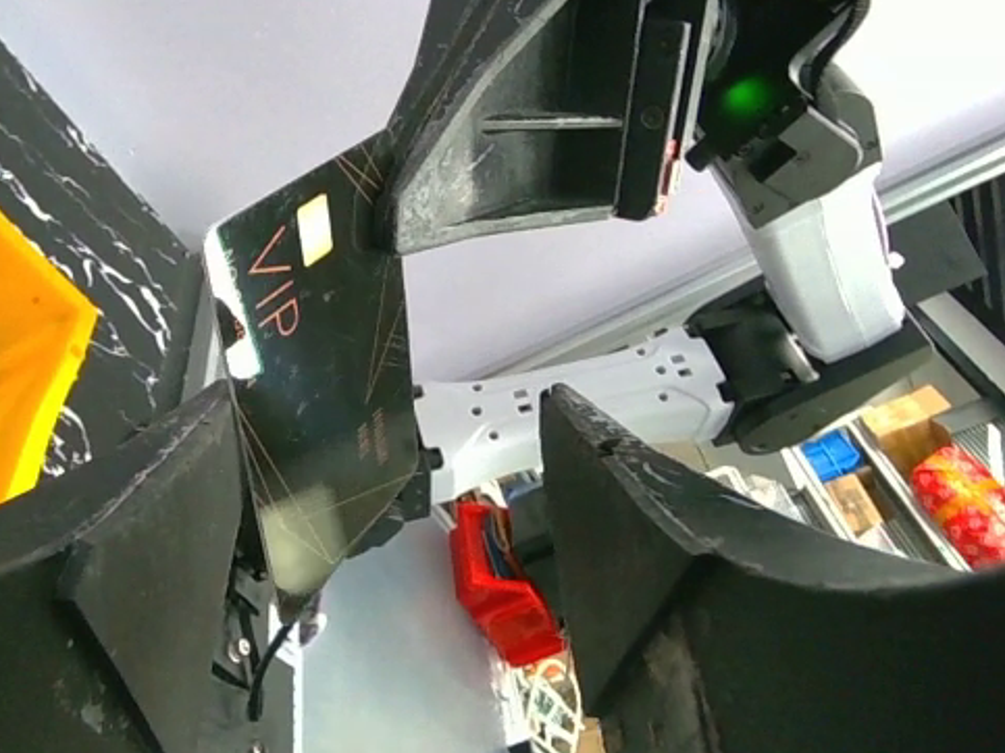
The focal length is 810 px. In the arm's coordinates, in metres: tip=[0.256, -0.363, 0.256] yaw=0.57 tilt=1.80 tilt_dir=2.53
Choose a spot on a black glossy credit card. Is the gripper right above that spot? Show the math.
Black glossy credit card: at (325, 383)
Where the gripper would land: (320, 438)
Error right in the image ≈ -0.007 m
Error up in the image ≈ 0.003 m
Image right, in the arm's axes = (cos(yaw), sin(yaw)) = (cos(0.57), sin(0.57)) = (0.842, 0.540)
Image up, in the arm's axes = (-sin(yaw), cos(yaw)) = (-0.540, 0.842)
Move = error right × image right + error up × image up = -0.007 × (0.842, 0.540) + 0.003 × (-0.540, 0.842) = (-0.008, -0.001) m
Target = tip + move = (0.256, -0.363) + (-0.008, -0.001) = (0.248, -0.364) m
Length of the move = √((-0.008)² + (-0.001)²) = 0.008 m
Lined up (within 0.02 m)? 0.008 < 0.02, so yes
